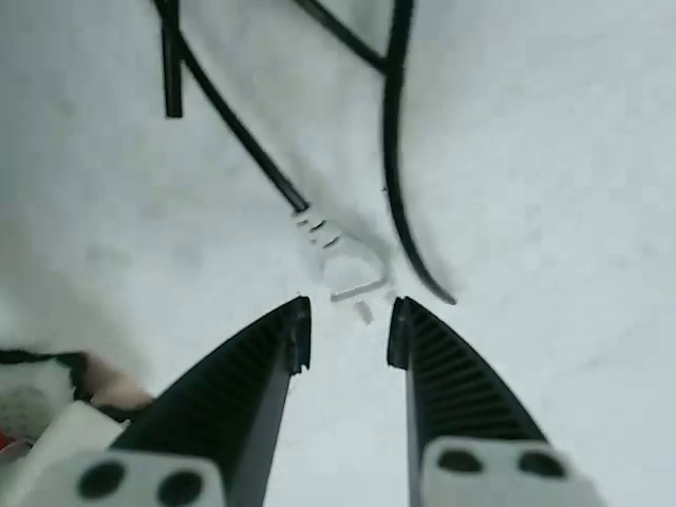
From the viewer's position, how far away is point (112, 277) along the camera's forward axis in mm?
188

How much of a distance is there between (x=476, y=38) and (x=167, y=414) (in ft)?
0.38

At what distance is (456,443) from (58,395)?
0.648 feet

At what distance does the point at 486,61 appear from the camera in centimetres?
13.1

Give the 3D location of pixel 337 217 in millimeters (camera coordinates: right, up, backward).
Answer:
(2, 10, -161)

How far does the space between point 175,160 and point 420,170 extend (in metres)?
0.08

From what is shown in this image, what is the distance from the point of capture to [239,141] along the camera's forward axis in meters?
0.15

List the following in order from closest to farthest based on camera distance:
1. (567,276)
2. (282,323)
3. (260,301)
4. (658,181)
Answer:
(282,323)
(658,181)
(567,276)
(260,301)

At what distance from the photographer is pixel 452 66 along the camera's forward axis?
5.21 inches

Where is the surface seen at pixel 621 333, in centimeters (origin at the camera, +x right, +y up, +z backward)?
(10.4, -3.1, -17.3)

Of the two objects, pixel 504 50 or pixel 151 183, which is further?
pixel 151 183

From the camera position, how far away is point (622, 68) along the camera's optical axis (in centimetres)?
12.8

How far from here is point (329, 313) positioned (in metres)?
0.18

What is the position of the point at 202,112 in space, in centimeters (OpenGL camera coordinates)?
(-4.0, 4.1, -14.8)

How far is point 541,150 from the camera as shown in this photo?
142 mm

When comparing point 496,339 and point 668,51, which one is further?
point 496,339

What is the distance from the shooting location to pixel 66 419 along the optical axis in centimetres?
20.3

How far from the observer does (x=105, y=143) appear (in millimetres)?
157

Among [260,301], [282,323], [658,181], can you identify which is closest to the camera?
[282,323]

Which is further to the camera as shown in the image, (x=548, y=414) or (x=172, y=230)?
(x=548, y=414)

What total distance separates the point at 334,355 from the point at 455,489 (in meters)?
0.13

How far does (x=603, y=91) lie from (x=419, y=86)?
0.05 meters

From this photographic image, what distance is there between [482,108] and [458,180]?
0.89 inches
